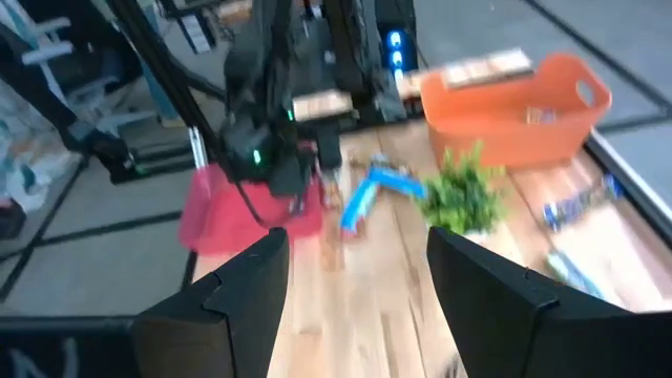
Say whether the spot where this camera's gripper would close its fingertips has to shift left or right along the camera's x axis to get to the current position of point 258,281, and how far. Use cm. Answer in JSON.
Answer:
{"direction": "left", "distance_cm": 2.7}

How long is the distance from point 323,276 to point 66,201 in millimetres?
2475

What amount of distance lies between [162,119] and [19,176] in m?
0.983

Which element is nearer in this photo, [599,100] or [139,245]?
[599,100]

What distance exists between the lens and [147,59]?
0.612 m

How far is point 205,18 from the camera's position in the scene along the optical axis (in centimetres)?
163.4

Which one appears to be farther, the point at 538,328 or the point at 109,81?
the point at 109,81

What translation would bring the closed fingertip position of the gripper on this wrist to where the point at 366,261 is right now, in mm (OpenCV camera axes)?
(43, 104, 444)

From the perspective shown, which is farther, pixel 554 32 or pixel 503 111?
pixel 554 32

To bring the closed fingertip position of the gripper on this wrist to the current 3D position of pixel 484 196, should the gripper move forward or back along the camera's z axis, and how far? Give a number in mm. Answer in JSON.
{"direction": "forward", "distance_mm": 327}

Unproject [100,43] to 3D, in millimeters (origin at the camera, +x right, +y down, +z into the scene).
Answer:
(-1675, -1019, 2426)

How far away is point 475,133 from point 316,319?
14.67 inches

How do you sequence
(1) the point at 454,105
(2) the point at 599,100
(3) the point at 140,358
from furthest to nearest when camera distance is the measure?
1. (1) the point at 454,105
2. (2) the point at 599,100
3. (3) the point at 140,358

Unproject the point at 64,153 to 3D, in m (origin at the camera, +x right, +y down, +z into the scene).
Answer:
(-2.079, -0.246, 2.613)

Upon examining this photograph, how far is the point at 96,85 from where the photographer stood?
2189 mm

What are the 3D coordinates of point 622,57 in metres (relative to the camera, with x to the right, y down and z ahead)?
(1.706, -0.761, 2.003)

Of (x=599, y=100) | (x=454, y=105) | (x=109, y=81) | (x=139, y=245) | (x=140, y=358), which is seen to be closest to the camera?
(x=140, y=358)

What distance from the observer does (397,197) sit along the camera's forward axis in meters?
0.627

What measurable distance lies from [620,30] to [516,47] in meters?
0.617

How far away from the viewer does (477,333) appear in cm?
7.9

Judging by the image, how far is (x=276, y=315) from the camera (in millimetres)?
91

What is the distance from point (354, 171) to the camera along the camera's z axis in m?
0.693

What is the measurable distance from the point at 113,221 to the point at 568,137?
226.3 cm

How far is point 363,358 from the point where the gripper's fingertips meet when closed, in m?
0.410

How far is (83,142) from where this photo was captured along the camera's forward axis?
72.8cm

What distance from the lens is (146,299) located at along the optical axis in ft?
5.212

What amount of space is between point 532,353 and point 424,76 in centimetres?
87.2
